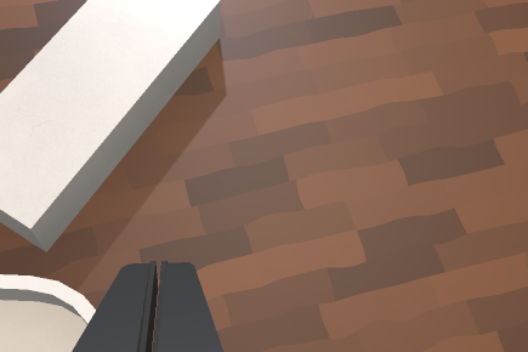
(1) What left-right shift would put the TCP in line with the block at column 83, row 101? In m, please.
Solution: Estimate: 0.037 m left.
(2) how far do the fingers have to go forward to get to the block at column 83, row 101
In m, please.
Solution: 0.132 m in the pointing direction.
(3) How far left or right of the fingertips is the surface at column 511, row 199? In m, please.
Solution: I'd say 0.121 m right.
